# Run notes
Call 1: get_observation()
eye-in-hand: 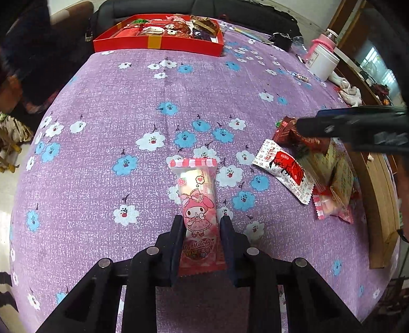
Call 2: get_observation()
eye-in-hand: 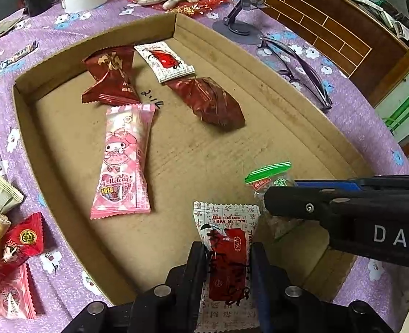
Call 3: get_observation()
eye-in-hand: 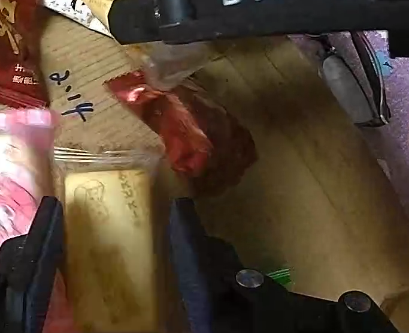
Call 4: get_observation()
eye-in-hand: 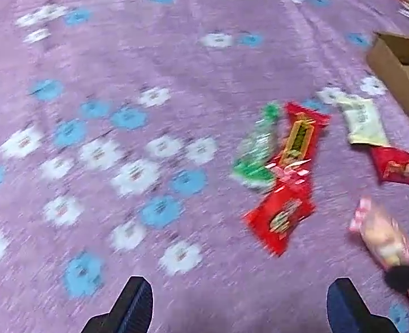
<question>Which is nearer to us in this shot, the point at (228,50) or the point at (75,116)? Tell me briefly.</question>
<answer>The point at (75,116) is closer.</answer>
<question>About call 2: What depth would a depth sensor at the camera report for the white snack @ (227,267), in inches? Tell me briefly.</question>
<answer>Depth: 4 inches.</answer>
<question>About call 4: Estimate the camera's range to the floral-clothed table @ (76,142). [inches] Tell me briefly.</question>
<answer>That's 8 inches.</answer>
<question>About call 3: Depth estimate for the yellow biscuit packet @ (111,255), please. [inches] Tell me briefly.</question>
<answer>I'd say 5 inches.</answer>
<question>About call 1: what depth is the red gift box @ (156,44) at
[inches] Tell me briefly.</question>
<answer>9 inches or so.</answer>
